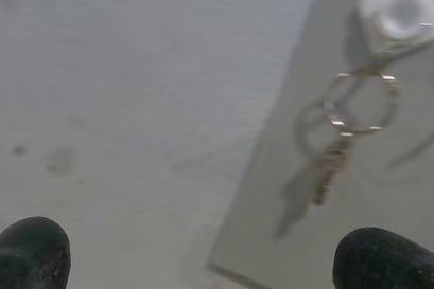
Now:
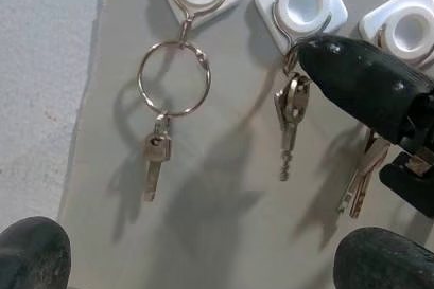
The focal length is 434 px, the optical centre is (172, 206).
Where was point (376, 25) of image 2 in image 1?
out of view
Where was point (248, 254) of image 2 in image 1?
hidden
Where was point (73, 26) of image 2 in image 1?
[277, 49]
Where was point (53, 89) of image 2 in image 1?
[249, 100]
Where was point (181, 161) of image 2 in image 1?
[352, 175]
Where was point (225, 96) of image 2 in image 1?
[405, 122]
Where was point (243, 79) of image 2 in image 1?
[426, 108]
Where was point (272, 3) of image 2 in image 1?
out of view
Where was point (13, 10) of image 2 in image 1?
[229, 32]
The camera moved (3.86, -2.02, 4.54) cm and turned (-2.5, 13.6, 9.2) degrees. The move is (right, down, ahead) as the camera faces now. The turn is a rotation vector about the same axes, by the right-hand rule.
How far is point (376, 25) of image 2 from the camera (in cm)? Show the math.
Match in image 1: out of view, so can't triangulate
Depth ≈ 24.1 cm
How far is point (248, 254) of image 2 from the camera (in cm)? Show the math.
Match in image 1: hidden, so can't triangulate
Depth ≈ 28.2 cm
